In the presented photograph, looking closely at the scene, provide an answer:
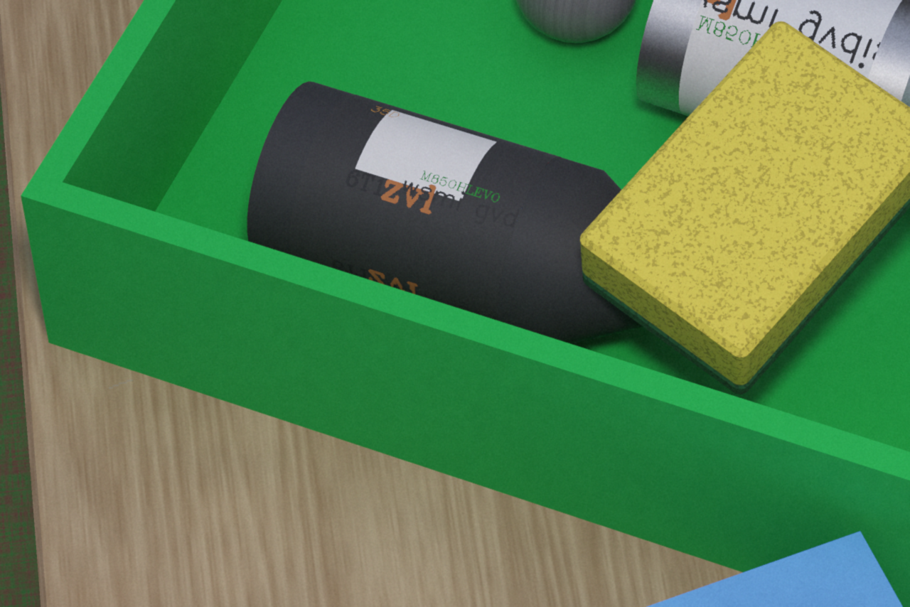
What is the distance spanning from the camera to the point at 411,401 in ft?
3.939

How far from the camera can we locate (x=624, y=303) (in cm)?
119.4

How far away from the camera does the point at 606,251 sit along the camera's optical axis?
1178 mm

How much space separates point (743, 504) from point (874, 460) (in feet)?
0.179

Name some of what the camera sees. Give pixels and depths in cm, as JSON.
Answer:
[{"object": "bottle", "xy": [433, 211], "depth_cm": 121.5}]

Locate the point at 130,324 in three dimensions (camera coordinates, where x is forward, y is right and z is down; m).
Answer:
(1.232, -0.102, 0.007)

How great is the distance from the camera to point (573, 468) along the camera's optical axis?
119.2 centimetres

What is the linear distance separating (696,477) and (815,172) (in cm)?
10.0

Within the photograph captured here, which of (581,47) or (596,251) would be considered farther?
(581,47)

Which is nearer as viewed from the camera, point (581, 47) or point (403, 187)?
point (403, 187)

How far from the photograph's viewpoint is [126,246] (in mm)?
1199

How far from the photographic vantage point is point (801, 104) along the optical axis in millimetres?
1196

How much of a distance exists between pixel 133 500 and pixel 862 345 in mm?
237

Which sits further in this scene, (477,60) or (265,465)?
(477,60)

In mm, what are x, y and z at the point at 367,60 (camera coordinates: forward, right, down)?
(1326, -30, -82)

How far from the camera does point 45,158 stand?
3.971 ft

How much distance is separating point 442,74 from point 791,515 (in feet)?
0.773

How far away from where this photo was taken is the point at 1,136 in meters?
2.361
